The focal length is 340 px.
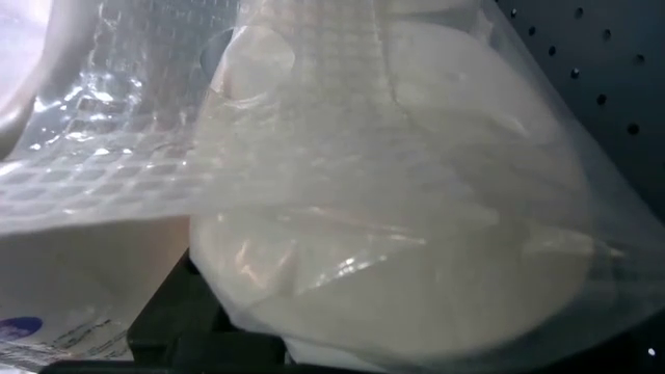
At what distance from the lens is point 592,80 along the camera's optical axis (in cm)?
18.5

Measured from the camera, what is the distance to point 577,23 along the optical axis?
192mm

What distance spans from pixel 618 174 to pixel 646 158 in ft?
0.04

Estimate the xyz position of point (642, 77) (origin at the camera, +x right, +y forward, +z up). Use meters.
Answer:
(0.148, 0.163, 0.052)

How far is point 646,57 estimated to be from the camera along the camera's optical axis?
6.36 inches

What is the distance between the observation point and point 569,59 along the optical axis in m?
0.20

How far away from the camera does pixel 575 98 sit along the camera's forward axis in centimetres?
19.4

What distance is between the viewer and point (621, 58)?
0.563 ft

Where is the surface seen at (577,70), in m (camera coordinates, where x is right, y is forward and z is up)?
(0.139, 0.194, 0.066)

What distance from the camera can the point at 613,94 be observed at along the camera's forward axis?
17.6 centimetres

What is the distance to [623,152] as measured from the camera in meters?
0.17

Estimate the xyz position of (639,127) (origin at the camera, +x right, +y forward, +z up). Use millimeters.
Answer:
(149, 166, 28)

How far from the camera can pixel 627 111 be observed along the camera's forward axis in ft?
0.56
